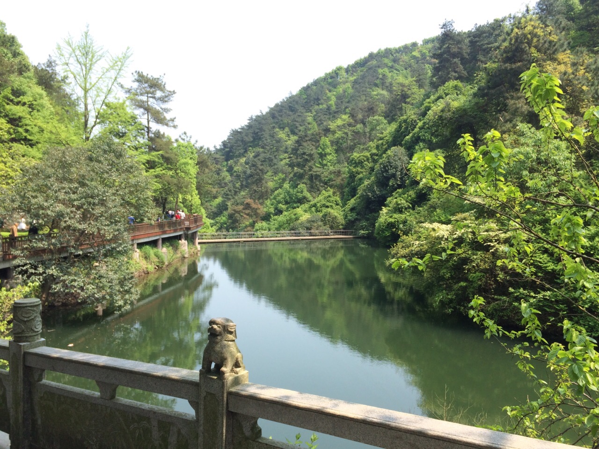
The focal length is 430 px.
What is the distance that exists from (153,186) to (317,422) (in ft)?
71.1

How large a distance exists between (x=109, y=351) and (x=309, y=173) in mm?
45986

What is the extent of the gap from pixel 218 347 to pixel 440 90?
1711 inches

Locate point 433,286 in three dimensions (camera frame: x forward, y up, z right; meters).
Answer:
(15.19, -2.18, 4.75)

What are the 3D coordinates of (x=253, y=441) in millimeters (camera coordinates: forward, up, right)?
(2641, -1336, -284)

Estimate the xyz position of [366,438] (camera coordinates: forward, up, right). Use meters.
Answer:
(2.24, -1.12, 0.35)

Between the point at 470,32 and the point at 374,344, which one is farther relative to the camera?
the point at 470,32

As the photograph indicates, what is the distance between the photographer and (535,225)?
10180mm

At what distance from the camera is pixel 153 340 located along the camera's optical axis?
41.3ft

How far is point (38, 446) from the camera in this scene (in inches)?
134

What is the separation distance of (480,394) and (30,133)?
833 inches

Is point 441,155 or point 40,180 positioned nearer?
point 441,155

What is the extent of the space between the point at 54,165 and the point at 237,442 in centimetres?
1215

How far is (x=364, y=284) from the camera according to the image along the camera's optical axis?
20891mm

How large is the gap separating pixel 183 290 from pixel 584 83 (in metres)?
19.0

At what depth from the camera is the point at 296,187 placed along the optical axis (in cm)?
5569

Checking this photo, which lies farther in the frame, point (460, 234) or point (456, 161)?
point (456, 161)

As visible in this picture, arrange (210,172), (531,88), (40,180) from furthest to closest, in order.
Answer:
(210,172) → (40,180) → (531,88)

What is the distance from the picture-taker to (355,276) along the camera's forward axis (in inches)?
904

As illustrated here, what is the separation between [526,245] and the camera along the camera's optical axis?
352cm

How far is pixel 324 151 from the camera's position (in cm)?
6038

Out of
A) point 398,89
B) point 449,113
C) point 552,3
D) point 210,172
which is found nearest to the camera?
point 449,113

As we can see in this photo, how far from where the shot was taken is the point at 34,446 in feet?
11.2
